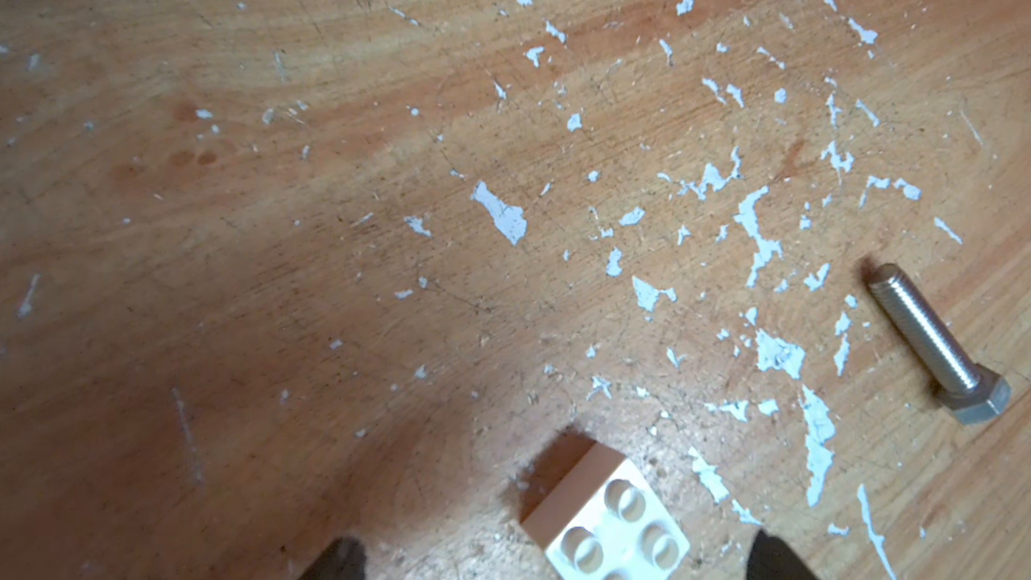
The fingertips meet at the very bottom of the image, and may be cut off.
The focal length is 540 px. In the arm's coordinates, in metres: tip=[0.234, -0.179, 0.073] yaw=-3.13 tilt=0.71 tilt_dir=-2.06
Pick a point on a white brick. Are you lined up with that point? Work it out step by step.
White brick: pixel (612, 551)
Going straight down, the gripper lands at: (468, 481)
Error right in the image ≈ 0.034 m
Error up in the image ≈ -0.015 m
Image right, in the arm's axes = (cos(yaw), sin(yaw)) = (cos(-3.13), sin(-3.13)) = (-1.000, -0.012)
Image up, in the arm's axes = (-sin(yaw), cos(yaw)) = (0.012, -1.000)
Move = error right × image right + error up × image up = 0.034 × (-1.000, -0.012) + (-0.015) × (0.012, -1.000) = (-0.034, 0.015) m
Goal = tip + move = (0.234, -0.179) + (-0.034, 0.015) = (0.200, -0.164) m
Length of the move = √((-0.034)² + 0.015²) = 0.037 m
Lined up (within 0.02 m)? 0.037 ≥ 0.02, so no
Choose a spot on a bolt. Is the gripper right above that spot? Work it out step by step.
Bolt: pixel (935, 341)
Going straight down, the gripper lands at: (468, 481)
Error right in the image ≈ 0.177 m
Error up in the image ≈ 0.034 m
Image right, in the arm's axes = (cos(yaw), sin(yaw)) = (cos(-3.13), sin(-3.13)) = (-1.000, -0.012)
Image up, in the arm's axes = (-sin(yaw), cos(yaw)) = (0.012, -1.000)
Move = error right × image right + error up × image up = 0.177 × (-1.000, -0.012) + 0.034 × (0.012, -1.000) = (-0.177, -0.036) m
Goal = tip + move = (0.234, -0.179) + (-0.177, -0.036) = (0.057, -0.215) m
Length of the move = √((-0.177)² + (-0.036)²) = 0.181 m
Lined up (within 0.02 m)? 0.181 ≥ 0.02, so no
